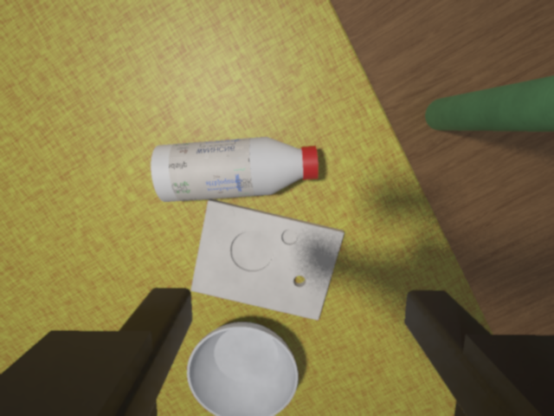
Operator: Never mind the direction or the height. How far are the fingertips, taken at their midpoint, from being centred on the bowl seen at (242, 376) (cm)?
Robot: 18.8
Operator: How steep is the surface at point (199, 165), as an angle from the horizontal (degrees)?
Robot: 16
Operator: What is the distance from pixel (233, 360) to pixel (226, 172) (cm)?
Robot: 21.8
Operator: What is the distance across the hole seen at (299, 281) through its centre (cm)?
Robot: 1.3
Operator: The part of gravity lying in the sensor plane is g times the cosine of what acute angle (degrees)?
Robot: 77
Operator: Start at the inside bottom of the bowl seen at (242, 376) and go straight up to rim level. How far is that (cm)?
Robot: 3.2
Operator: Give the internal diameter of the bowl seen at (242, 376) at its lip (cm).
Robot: 10.6
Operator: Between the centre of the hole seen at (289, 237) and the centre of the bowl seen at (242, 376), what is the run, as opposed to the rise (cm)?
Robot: 14.3
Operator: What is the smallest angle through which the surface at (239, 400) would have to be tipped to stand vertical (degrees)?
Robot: 32
